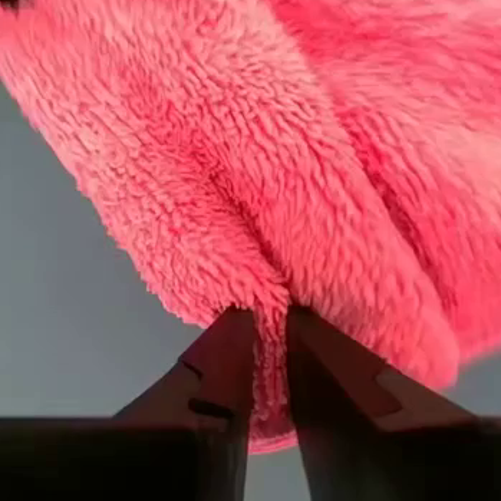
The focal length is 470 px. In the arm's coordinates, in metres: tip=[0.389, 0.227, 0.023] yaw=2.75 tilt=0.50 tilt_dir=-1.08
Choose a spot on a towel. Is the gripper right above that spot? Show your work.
Towel: at (369, 151)
Spot straight below the gripper: (278, 313)
Offset right in the image: about 0.023 m
Offset up in the image: about 0.040 m
Image right, in the arm's axes = (cos(yaw), sin(yaw)) = (cos(2.75), sin(2.75)) = (-0.924, 0.382)
Image up, in the arm's axes = (-sin(yaw), cos(yaw)) = (-0.382, -0.924)
Move = offset right * image right + offset up * image up = 0.023 * (-0.924, 0.382) + 0.040 * (-0.382, -0.924) = (-0.037, -0.028) m
Target = tip + move = (0.389, 0.227) + (-0.037, -0.028) = (0.352, 0.199) m
Length of the move = sqrt((-0.037)^2 + (-0.028)^2) = 0.046 m
Lined up (within 0.02 m)? 0.046 >= 0.02, so no
